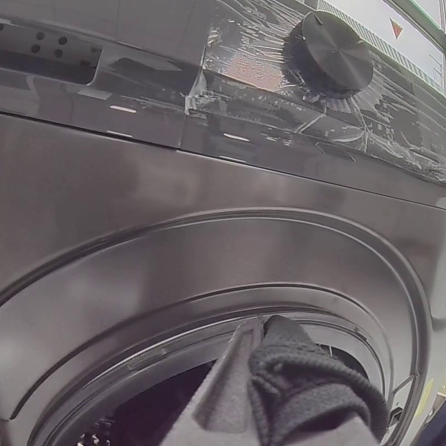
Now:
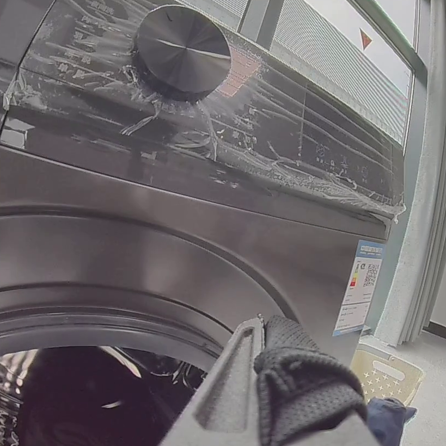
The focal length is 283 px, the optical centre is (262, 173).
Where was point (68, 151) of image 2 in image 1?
[250, 153]
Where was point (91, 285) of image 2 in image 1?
[264, 286]
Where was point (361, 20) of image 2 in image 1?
[389, 10]
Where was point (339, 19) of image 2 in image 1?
[369, 11]
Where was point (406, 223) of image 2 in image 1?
out of view
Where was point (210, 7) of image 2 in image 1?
hidden
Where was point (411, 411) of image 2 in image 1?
out of view
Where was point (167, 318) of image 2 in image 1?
[326, 309]
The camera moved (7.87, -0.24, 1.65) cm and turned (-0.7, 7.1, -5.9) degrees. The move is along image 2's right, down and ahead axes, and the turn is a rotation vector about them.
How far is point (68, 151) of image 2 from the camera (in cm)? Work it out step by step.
Same point in image 1: (250, 153)
Lens distortion: too large to triangulate
Depth: about 13.2 cm
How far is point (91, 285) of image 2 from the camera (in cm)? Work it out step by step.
Same point in image 1: (264, 286)
Lens distortion: too large to triangulate
Depth: about 15.2 cm
